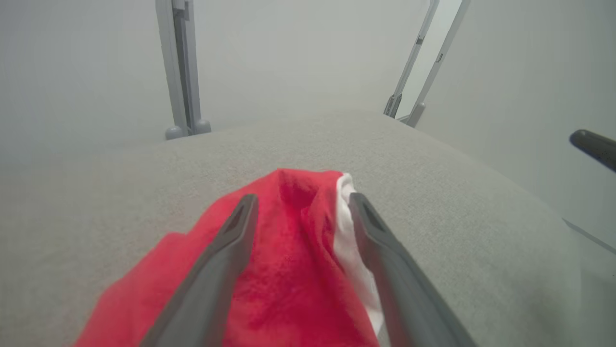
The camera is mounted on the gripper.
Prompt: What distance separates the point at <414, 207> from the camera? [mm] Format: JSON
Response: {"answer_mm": 283}

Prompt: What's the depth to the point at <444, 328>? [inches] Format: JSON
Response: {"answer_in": 2.1}

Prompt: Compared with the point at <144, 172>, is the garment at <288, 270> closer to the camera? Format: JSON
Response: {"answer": true}

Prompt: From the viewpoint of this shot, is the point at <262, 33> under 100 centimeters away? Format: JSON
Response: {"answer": true}

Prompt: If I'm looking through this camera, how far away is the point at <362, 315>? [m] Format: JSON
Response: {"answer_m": 0.117}

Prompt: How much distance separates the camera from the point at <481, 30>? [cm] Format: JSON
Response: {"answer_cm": 83.2}

